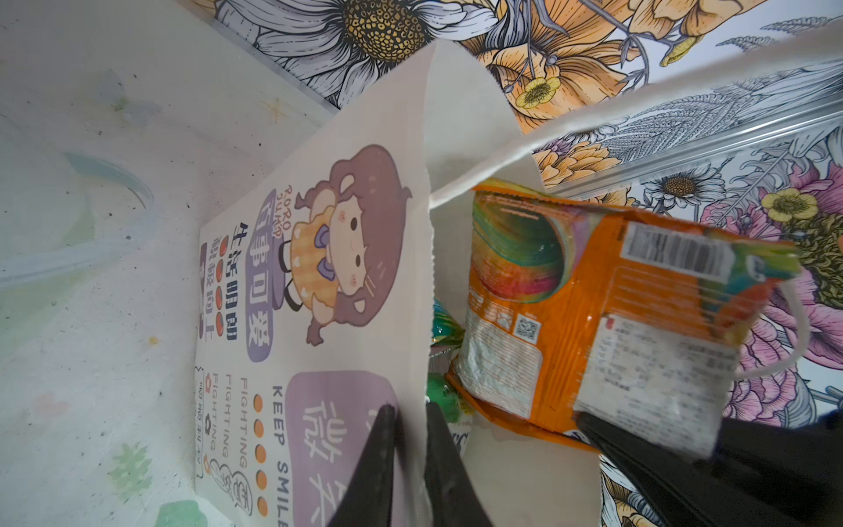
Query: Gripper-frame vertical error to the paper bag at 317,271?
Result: Up 0.9 inches.
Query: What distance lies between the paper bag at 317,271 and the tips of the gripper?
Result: Roughly 2.7 inches.
